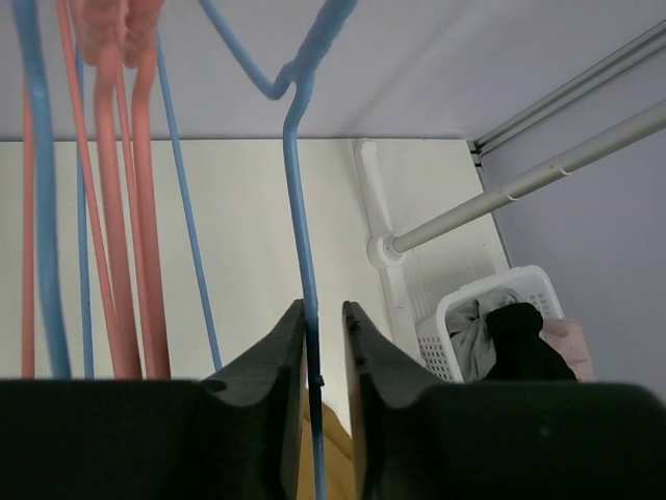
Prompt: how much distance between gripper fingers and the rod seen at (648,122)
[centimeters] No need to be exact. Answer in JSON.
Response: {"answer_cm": 31}

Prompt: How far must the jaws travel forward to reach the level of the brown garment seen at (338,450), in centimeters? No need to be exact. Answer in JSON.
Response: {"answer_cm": 6}

